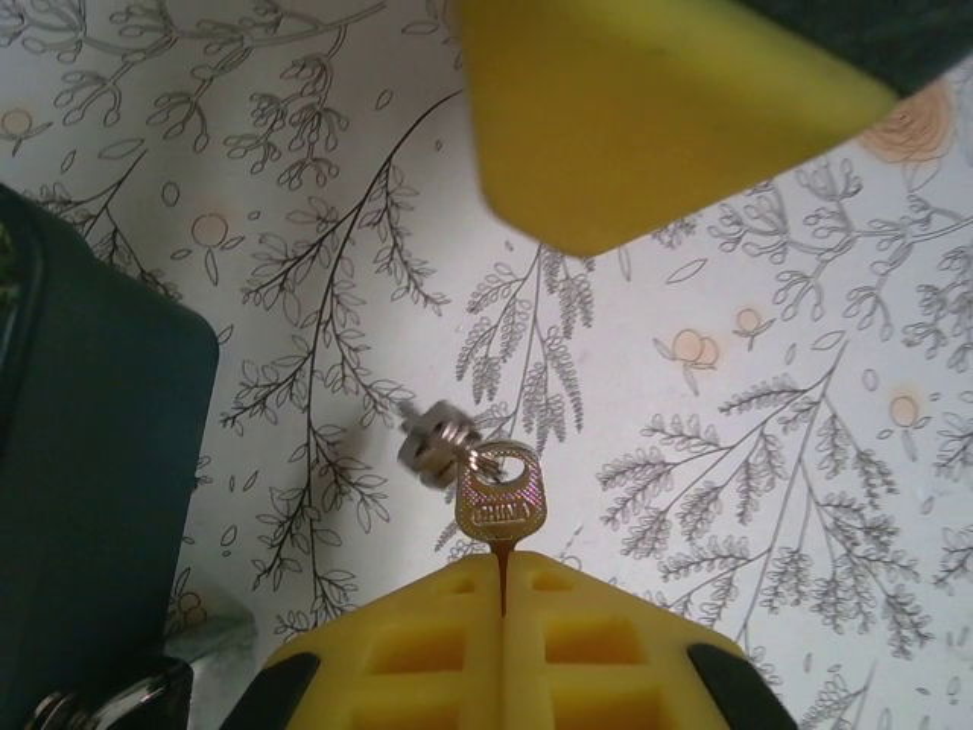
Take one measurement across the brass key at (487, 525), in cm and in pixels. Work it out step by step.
Physical size: about 1.4 cm
Edge pixels: (458, 525), (541, 525)
Size in the image = 541 - 458 = 83 px
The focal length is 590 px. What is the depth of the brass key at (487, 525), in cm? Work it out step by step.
Distance = focal length * physical size / size in the image = 590 * 1.4 / 83 = 10.0 cm
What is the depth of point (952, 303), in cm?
18.0
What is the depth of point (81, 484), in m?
0.092
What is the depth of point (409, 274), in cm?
15.9
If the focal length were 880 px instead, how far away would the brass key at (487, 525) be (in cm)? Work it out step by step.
Distance = focal length * physical size / size in the image = 880 * 1.4 / 83 = 14.8 cm
